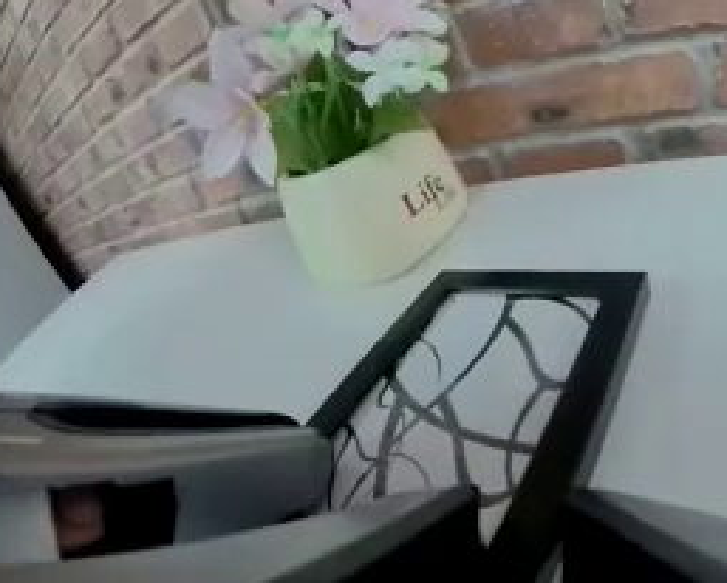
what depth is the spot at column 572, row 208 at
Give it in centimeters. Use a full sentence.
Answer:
The range from the camera to the spot at column 572, row 208 is 24.1 cm.
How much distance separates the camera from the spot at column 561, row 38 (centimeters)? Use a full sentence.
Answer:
The camera is separated from the spot at column 561, row 38 by 25.2 cm.
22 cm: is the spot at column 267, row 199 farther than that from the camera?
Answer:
yes
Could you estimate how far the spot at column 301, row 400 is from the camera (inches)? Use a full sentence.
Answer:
In this image, the depth of the spot at column 301, row 400 is roughly 8.6 in.
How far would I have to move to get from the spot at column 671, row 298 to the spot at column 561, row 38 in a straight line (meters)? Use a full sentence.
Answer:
From the spot at column 671, row 298 to the spot at column 561, row 38 it is 0.214 m.
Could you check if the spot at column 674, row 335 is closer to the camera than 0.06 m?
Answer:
no
